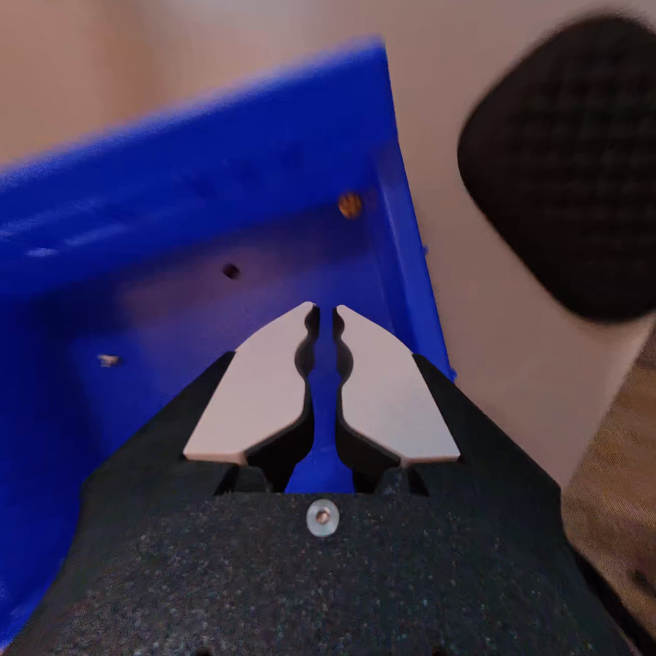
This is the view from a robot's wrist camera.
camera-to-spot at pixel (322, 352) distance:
8 in
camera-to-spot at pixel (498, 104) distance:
7 in
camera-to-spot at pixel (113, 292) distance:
8 in
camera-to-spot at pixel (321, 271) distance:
8 in
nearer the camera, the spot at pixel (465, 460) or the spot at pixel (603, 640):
The spot at pixel (603, 640)
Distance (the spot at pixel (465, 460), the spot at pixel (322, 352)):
6 in
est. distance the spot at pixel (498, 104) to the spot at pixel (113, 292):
11 in
